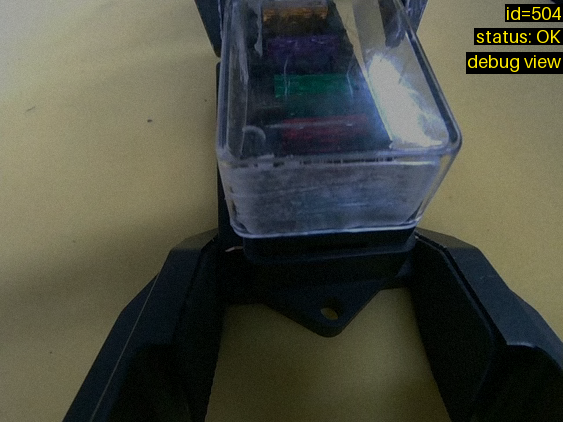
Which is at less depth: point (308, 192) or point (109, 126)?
point (308, 192)

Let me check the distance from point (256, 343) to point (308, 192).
4.3 cm

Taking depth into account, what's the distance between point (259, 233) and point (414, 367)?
5.2 cm

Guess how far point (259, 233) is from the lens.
6.9 cm

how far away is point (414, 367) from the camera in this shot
8.3 cm

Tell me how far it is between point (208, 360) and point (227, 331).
1.8 cm

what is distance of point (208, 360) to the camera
7.1 cm

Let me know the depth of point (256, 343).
8.7 cm

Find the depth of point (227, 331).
8.9 cm

